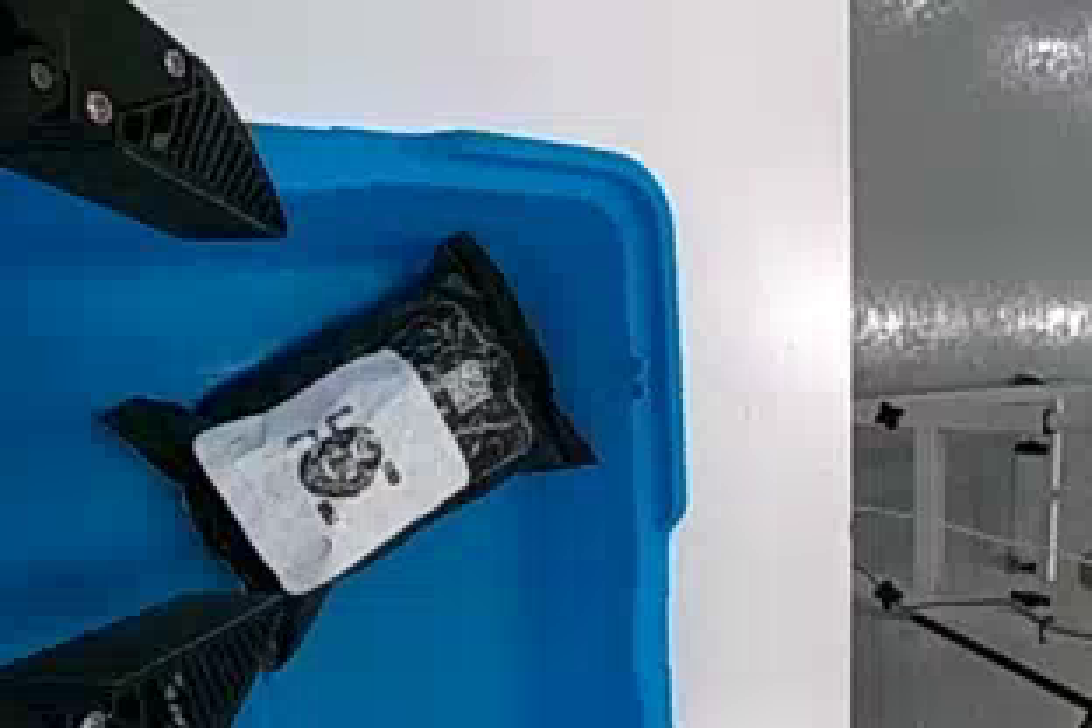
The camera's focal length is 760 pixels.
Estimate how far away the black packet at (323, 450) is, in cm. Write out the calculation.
Real size ≈ 11.8 cm
Edge pixels: (195, 515), (536, 343)
Size in pixels = √((536 − 195)² + (515 − 343)²) = 382 px
Distance from the camera = focal length × real size ÷ size in pixels = 760 × 11.8 ÷ 382 = 23.5 cm
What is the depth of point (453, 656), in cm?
29.8
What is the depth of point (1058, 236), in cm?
199.3
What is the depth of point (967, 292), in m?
1.805
